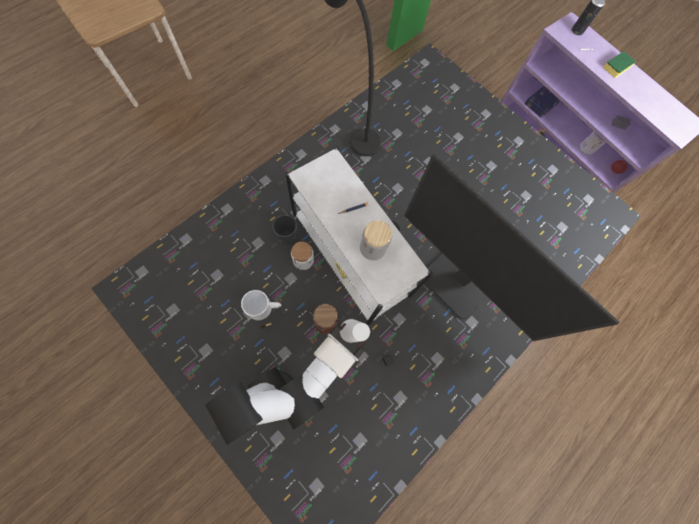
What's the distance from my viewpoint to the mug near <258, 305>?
1.24 metres
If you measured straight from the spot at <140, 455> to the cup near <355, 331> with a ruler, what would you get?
1.44 metres
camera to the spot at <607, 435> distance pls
1.88 metres
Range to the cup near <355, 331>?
0.98 metres
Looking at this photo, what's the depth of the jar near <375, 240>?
0.92 metres
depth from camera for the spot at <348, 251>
1.03 metres
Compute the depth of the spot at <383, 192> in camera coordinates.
1.40 metres
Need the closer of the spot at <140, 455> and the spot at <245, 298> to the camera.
the spot at <245, 298>
